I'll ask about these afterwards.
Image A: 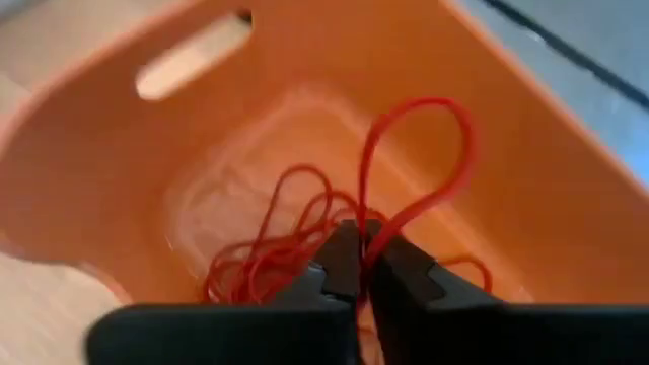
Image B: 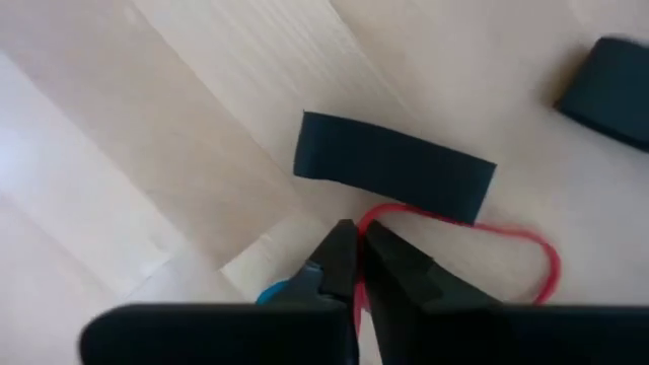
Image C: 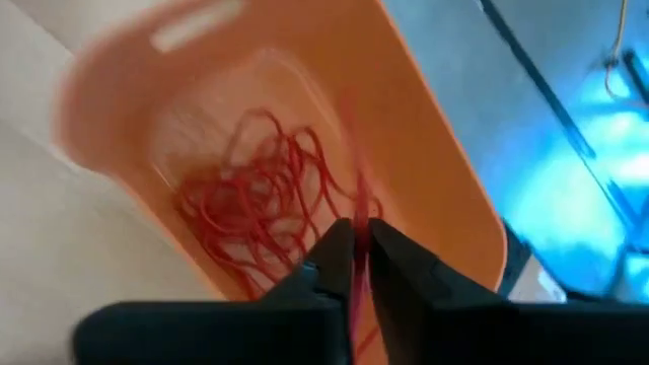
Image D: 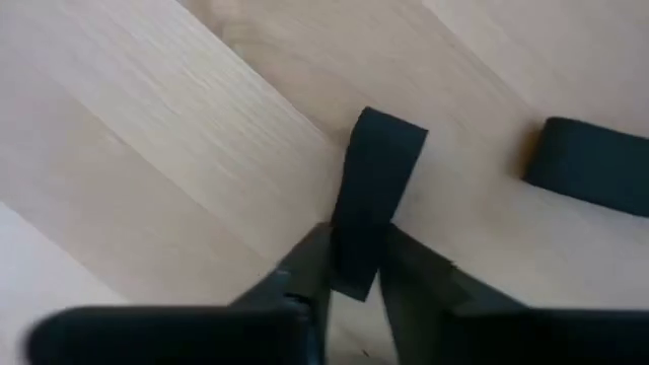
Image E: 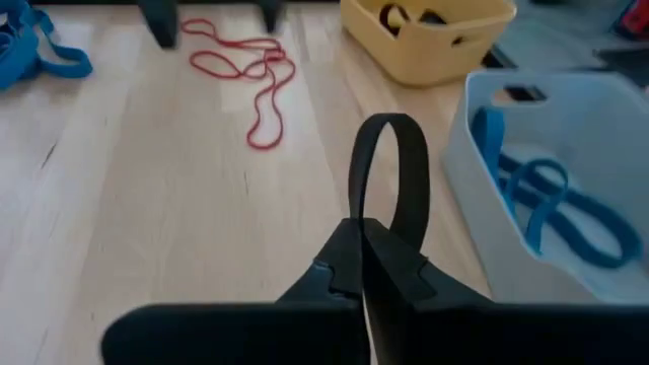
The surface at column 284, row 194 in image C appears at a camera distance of 0.218 m.
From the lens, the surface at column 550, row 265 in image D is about 0.106 m away.
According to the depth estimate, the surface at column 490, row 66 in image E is 0.419 m from the camera.
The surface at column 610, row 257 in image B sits 0.109 m from the camera.
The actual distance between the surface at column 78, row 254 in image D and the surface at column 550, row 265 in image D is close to 0.163 m.
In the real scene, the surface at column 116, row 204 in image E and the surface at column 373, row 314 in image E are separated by 0.247 m, point to point.
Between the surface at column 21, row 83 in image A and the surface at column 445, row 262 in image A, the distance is 0.232 m.
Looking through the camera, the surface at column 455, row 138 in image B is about 0.104 m away.
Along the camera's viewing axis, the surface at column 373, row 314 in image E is 0.084 m out.
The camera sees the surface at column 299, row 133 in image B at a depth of 0.108 m.
